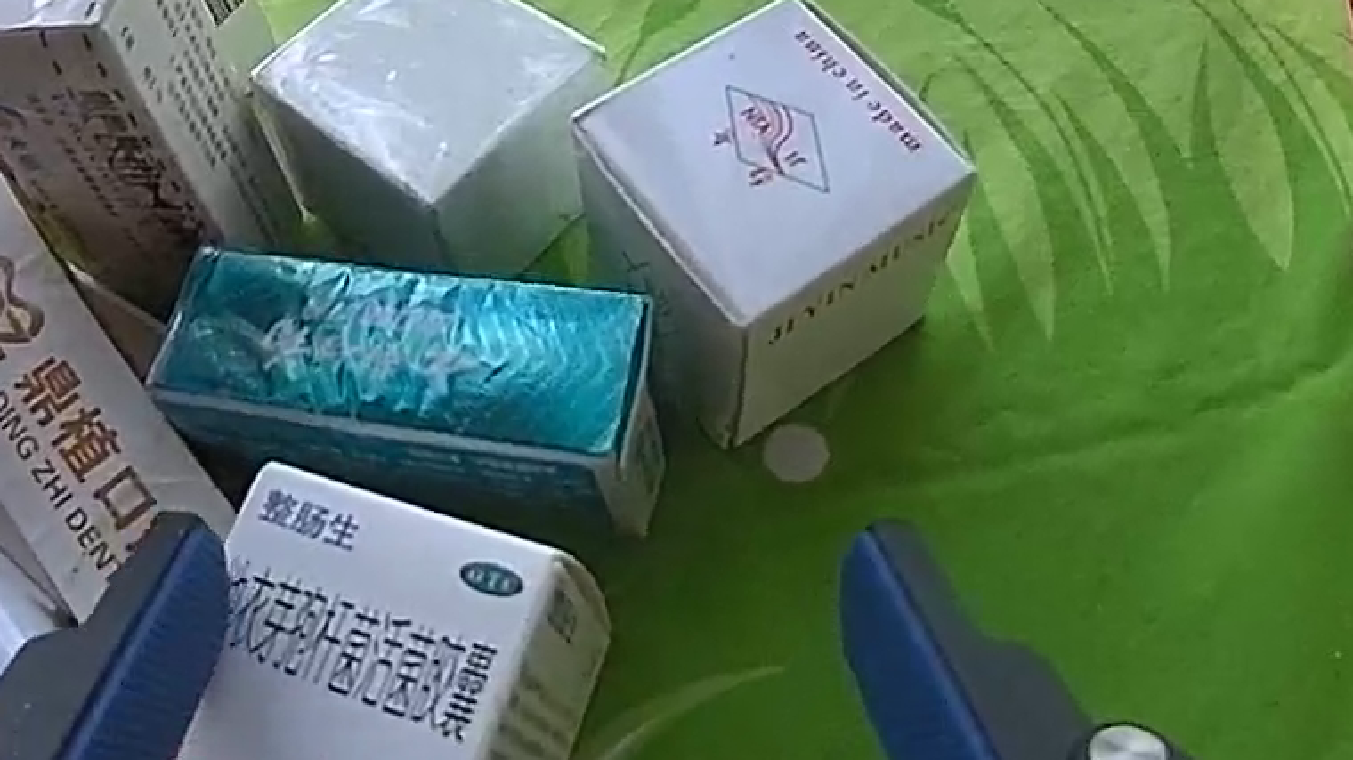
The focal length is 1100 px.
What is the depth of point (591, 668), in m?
0.14
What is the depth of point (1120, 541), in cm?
14.4
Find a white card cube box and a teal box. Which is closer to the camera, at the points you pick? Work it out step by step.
White card cube box: pixel (426, 100), depth ≈ 16.4 cm
Teal box: pixel (365, 374), depth ≈ 14.2 cm
Compare the depths: 14.2 < 16.4
Closer: teal box
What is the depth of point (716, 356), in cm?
14.0
